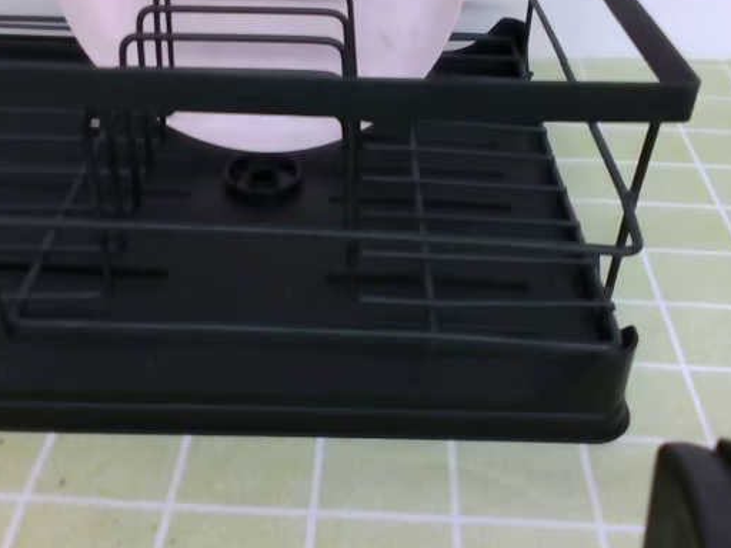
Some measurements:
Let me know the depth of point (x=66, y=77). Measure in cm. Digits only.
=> 23.7
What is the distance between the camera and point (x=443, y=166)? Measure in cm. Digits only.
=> 44.4
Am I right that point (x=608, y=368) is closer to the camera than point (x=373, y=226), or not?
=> Yep.
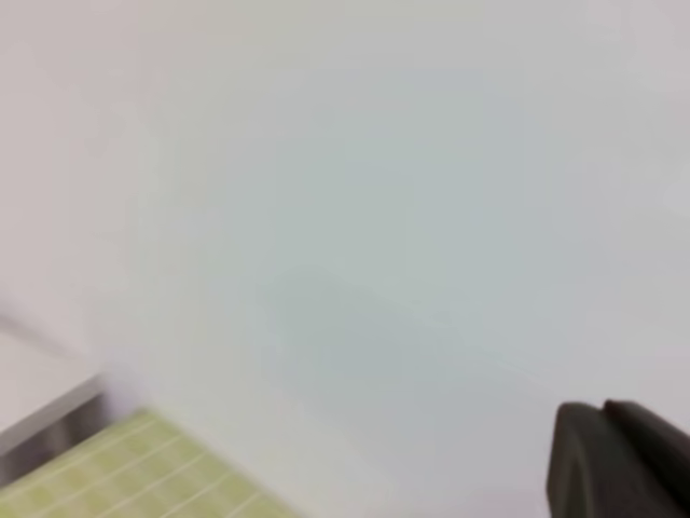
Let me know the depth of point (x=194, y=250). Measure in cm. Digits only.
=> 57.8
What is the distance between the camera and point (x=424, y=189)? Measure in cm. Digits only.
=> 40.6
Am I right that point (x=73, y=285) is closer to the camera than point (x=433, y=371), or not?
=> Nope.
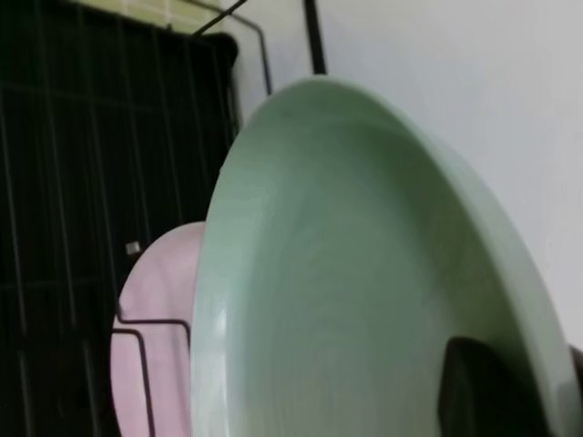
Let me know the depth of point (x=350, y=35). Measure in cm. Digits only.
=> 37.8
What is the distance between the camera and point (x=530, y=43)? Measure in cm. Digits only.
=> 29.1
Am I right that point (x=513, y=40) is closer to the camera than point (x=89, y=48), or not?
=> Yep.
